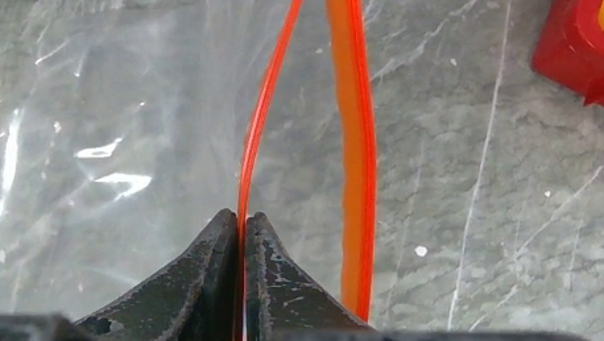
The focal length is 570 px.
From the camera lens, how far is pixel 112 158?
1.121 feet

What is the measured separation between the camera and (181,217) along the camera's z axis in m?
0.344

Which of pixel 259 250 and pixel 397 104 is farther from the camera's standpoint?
pixel 397 104

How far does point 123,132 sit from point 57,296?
10.5cm

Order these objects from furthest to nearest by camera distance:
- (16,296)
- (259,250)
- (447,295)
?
(447,295) → (16,296) → (259,250)

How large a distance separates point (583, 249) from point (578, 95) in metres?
0.107

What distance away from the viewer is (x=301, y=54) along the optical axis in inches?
14.80

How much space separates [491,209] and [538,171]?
1.75 inches

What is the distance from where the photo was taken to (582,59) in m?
0.361

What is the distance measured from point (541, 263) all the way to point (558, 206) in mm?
41

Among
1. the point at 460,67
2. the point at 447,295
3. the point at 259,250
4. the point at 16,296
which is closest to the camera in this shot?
the point at 259,250

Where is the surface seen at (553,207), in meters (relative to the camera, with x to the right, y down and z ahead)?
(0.166, 0.024, 0.390)

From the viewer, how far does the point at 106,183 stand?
339 millimetres

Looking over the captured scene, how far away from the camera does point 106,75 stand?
0.349 m

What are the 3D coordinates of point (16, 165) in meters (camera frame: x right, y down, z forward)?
(-0.172, -0.003, 0.330)

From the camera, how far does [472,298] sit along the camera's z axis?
36.9 cm

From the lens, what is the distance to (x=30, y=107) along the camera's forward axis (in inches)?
13.28

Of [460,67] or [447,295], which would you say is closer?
[447,295]

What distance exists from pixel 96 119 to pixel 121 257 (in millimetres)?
87

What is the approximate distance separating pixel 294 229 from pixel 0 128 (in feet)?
0.623

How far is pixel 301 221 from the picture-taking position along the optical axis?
0.357 metres

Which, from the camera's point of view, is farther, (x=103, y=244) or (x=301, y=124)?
(x=301, y=124)

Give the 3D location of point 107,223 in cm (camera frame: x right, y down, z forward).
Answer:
(-11.7, 3.2, 33.5)
